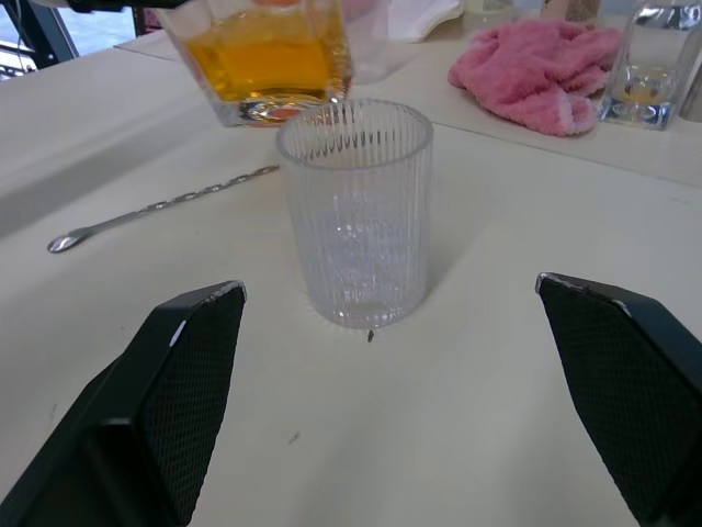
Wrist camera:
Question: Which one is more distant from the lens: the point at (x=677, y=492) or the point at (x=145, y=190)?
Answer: the point at (x=145, y=190)

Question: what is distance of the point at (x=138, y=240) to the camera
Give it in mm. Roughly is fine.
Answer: 290 millimeters

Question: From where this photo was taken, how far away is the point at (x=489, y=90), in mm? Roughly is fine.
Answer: 382 millimeters

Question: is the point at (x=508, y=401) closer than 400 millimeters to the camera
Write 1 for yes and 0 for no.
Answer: 1

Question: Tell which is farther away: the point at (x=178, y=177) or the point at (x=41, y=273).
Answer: the point at (x=178, y=177)

